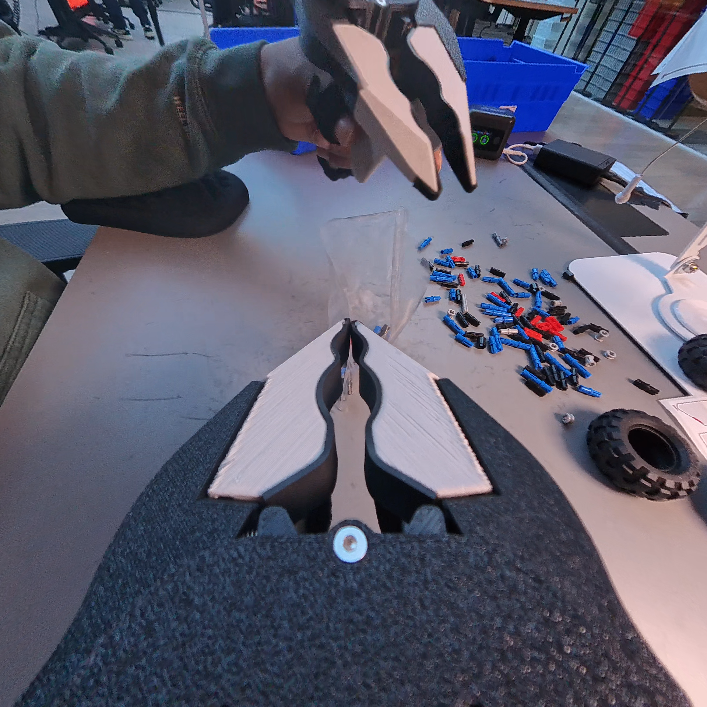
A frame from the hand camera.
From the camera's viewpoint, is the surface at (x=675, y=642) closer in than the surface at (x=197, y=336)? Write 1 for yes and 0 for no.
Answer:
1
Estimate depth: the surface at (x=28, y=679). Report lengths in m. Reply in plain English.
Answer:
Maybe 0.122 m.
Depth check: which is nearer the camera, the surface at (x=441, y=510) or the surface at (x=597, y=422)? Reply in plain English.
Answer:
That's the surface at (x=441, y=510).
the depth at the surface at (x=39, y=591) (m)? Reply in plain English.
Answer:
It's 0.138 m away.
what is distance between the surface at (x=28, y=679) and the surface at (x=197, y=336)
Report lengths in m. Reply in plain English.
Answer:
Approximately 0.184 m.
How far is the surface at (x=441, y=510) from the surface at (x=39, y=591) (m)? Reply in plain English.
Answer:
Somewhere around 0.197 m.
